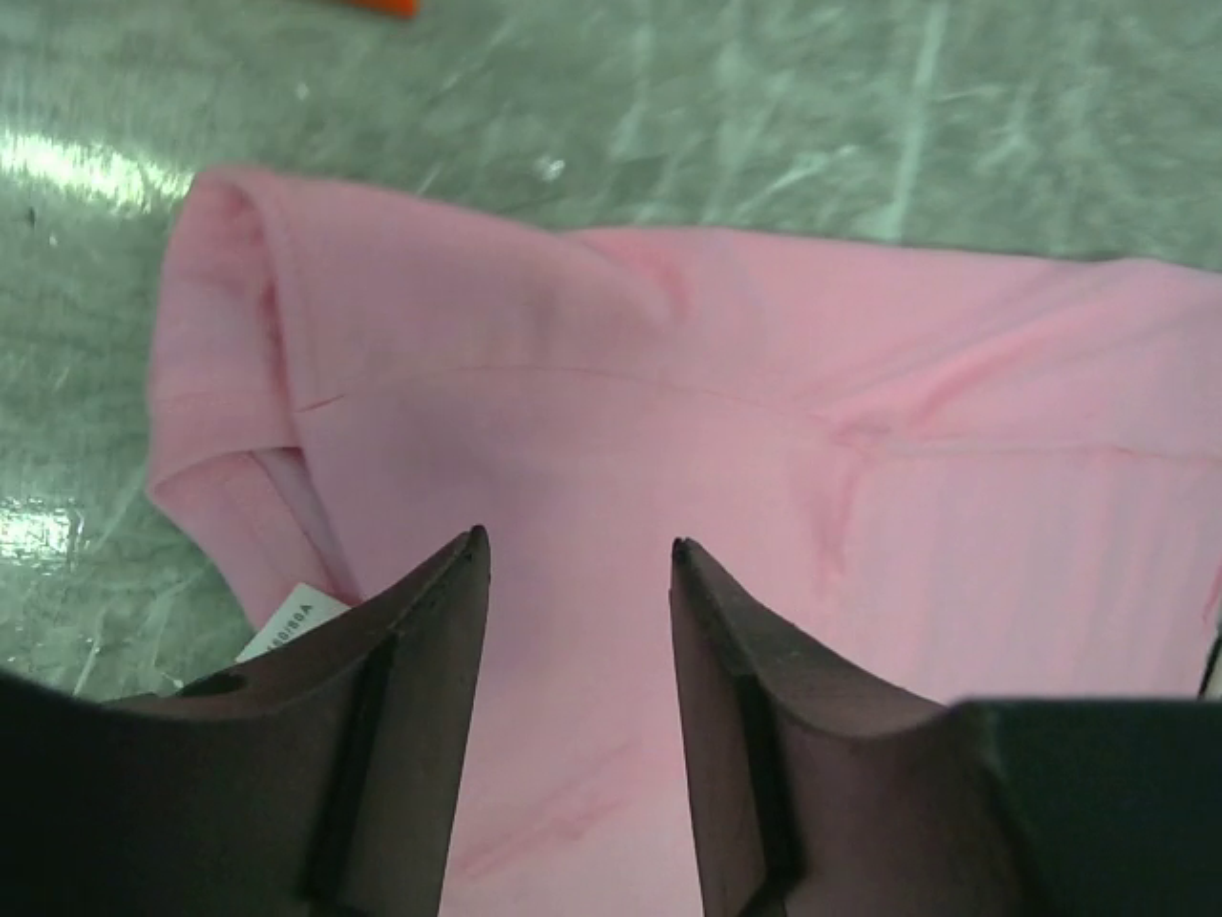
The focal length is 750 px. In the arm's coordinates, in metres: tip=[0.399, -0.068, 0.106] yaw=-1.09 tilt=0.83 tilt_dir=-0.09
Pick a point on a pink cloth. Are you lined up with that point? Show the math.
Pink cloth: pixel (948, 457)
Spot straight below the gripper: (441, 467)
Error right in the image ≈ 0.232 m
Error up in the image ≈ -0.017 m
Image right, in the arm's axes = (cos(yaw), sin(yaw)) = (cos(-1.09), sin(-1.09)) = (0.462, -0.887)
Image up, in the arm's axes = (-sin(yaw), cos(yaw)) = (0.887, 0.462)
Move = error right × image right + error up × image up = 0.232 × (0.462, -0.887) + (-0.017) × (0.887, 0.462) = (0.092, -0.214) m
New position = tip + move = (0.399, -0.068) + (0.092, -0.214) = (0.491, -0.282) m
Length of the move = √(0.092² + (-0.214)²) = 0.233 m
Lined up (within 0.02 m)? 0.233 ≥ 0.02, so no
